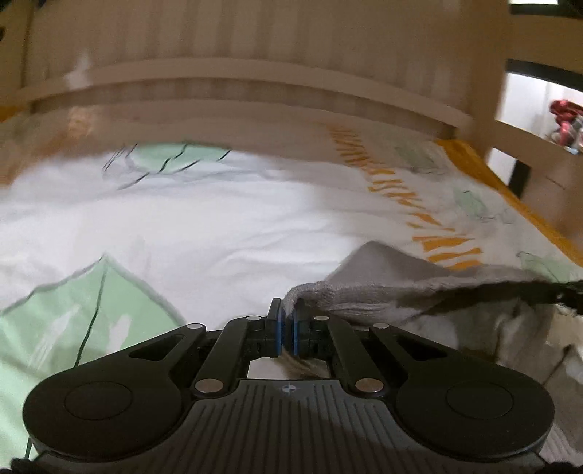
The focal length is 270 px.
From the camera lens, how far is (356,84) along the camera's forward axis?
0.755 metres

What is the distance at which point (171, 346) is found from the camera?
0.079m

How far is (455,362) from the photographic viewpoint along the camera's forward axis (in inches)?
2.46

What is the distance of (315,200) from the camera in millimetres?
391

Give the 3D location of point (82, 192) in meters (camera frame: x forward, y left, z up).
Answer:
(0.341, 0.334, 0.084)

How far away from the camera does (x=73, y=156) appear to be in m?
0.466

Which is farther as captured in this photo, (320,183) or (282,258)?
(320,183)

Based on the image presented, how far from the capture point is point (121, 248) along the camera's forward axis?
26.9 centimetres

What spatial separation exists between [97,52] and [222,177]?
0.795 m

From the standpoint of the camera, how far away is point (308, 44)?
69.9 centimetres

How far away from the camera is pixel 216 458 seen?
38 millimetres

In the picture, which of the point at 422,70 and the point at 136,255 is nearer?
the point at 136,255

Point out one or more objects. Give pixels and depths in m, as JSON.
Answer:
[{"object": "wooden slatted bed rail", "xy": [233, 84], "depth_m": 0.741}, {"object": "white bed cover", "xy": [226, 233], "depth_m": 0.312}]

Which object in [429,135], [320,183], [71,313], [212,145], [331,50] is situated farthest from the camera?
[429,135]

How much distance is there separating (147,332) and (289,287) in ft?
0.453

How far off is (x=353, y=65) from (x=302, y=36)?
0.648ft

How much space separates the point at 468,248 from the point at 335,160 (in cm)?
35.5

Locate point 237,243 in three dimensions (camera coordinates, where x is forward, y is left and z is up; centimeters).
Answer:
(30.3, 5.8, 0.0)
